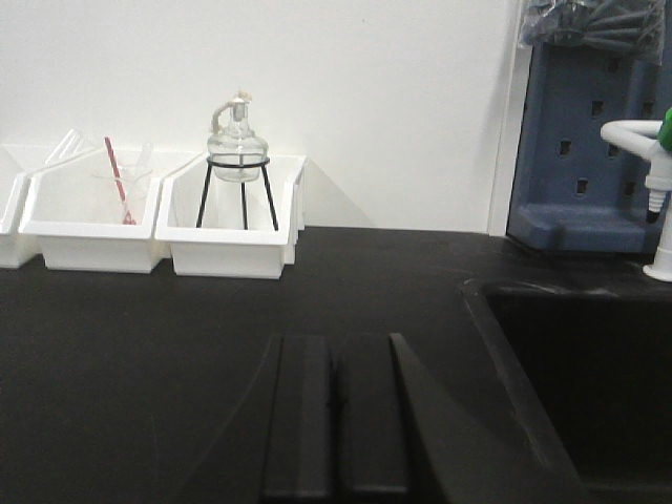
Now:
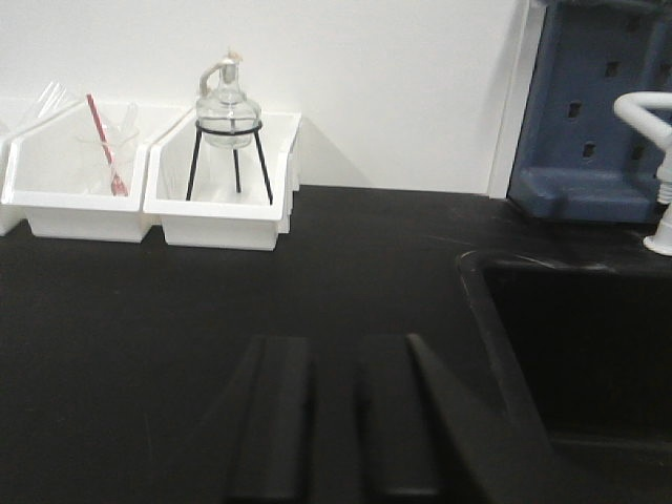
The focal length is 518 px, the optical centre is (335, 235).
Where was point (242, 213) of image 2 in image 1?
[248, 239]
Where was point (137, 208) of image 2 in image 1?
[148, 235]
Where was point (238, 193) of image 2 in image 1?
[246, 230]
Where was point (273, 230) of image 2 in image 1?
[279, 259]
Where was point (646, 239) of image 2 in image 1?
[645, 268]
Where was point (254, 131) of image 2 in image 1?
[262, 165]
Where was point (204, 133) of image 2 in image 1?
[214, 167]
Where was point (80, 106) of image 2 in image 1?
[97, 151]
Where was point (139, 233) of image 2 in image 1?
[149, 264]
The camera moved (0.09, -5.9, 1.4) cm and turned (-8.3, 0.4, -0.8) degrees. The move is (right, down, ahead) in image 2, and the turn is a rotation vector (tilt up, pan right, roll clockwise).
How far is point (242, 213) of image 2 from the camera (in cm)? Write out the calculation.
In image 1: (248, 239)
Lens distortion: small
With the camera's turn undone = (248, 239) rotated by (8.3, -0.4, 0.8) degrees = (244, 162)
Disparity in y = 162 - 213 = -51 px
Pixels from centre = 162 - 235 = -73 px
Depth = (focal length * move down - pixels from centre * move ahead) / disparity = (518 * (-5.9) - (-73) * 1.4) / (-51) = (-3056.2 - (-102.2)) / (-51) = -2954 / (-51) = 57.9 cm
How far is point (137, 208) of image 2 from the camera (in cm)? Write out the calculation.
In image 1: (148, 235)
Lens distortion: small
With the camera's turn undone = (148, 235) rotated by (8.3, -0.4, 0.8) degrees = (142, 157)
Disparity in y = 157 - 208 = -51 px
Pixels from centre = 157 - 235 = -78 px
Depth = (focal length * move down - pixels from centre * move ahead) / disparity = (518 * (-5.9) - (-78) * 1.4) / (-51) = (-3056.2 - (-109.2)) / (-51) = -2947 / (-51) = 57.8 cm
